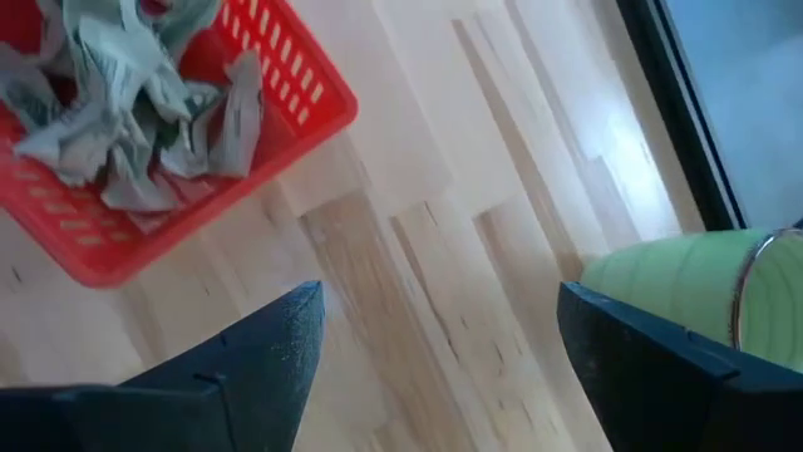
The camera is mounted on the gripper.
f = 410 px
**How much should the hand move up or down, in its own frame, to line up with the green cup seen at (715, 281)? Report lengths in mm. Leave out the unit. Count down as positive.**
28

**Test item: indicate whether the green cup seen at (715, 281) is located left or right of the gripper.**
right

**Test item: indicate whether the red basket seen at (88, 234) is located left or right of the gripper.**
left

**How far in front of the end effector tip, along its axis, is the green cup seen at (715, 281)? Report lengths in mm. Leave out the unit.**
60

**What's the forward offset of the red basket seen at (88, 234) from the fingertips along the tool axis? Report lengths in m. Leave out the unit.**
0.037

